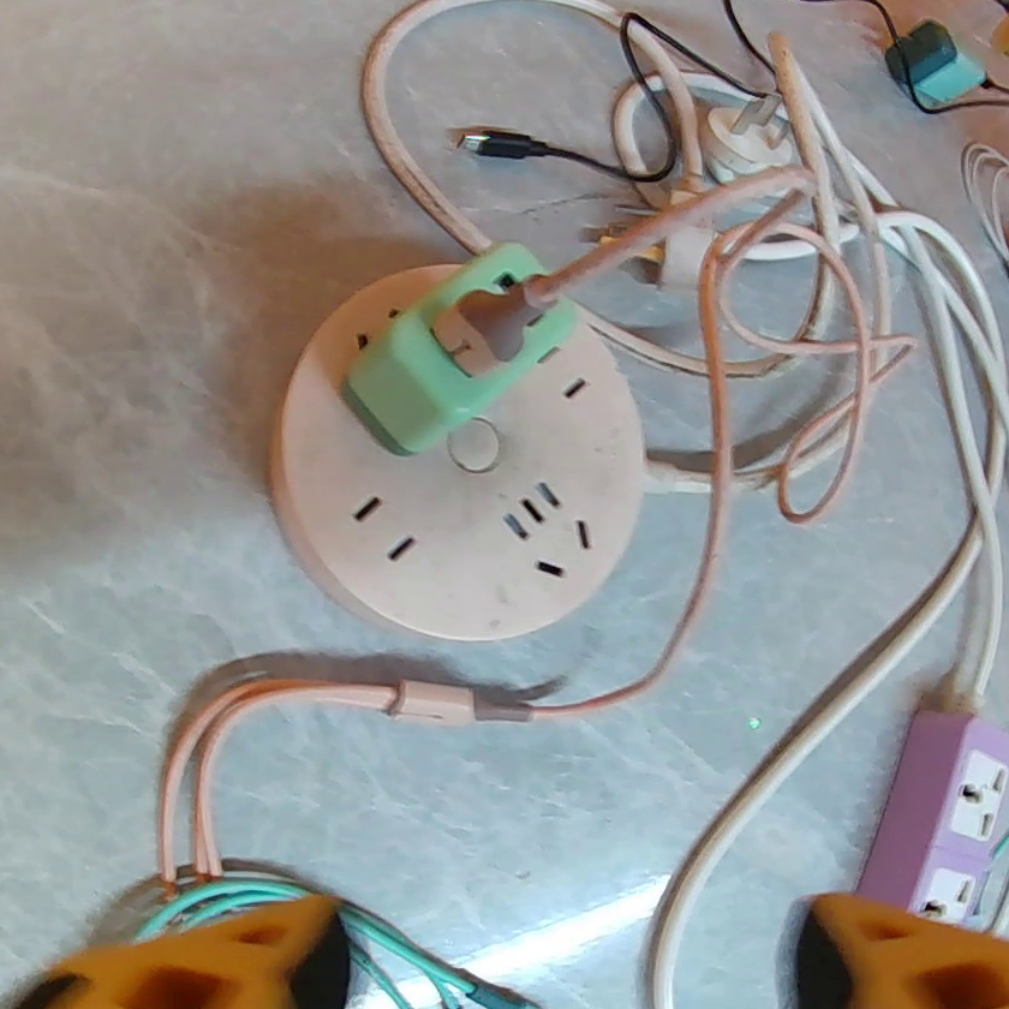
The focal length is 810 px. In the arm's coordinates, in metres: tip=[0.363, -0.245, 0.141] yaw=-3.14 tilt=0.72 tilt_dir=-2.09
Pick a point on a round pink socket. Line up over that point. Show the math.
Round pink socket: pixel (460, 506)
Where the gripper would land: (316, 751)
Error right in the picture ≈ 0.031 m
Error up in the picture ≈ 0.065 m
Picture right, in the arm's axes = (cos(yaw), sin(yaw)) = (cos(-3.14), sin(-3.14)) = (-1.000, -0.002)
Picture up, in the arm's axes = (-sin(yaw), cos(yaw)) = (0.002, -1.000)
Move = error right × picture right + error up × picture up = 0.031 × (-1.000, -0.002) + 0.065 × (0.002, -1.000) = (-0.031, -0.065) m
Target = tip + move = (0.363, -0.245) + (-0.031, -0.065) = (0.332, -0.310) m
Distance to move = √((-0.031)² + (-0.065)²) = 0.072 m
Lined up to begin with (within 0.02 m)? 0.072 ≥ 0.02, so no
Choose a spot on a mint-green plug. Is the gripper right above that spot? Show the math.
Mint-green plug: pixel (440, 363)
Where the gripper would land: (316, 751)
Error right in the picture ≈ 0.011 m
Error up in the picture ≈ 0.087 m
Picture right, in the arm's axes = (cos(yaw), sin(yaw)) = (cos(-3.14), sin(-3.14)) = (-1.000, -0.002)
Picture up, in the arm's axes = (-sin(yaw), cos(yaw)) = (0.002, -1.000)
Move = error right × picture right + error up × picture up = 0.011 × (-1.000, -0.002) + 0.087 × (0.002, -1.000) = (-0.011, -0.087) m
Target = tip + move = (0.363, -0.245) + (-0.011, -0.087) = (0.352, -0.332) m
Distance to move = √((-0.011)² + (-0.087)²) = 0.088 m
Lined up (within 0.02 m)? 0.088 ≥ 0.02, so no
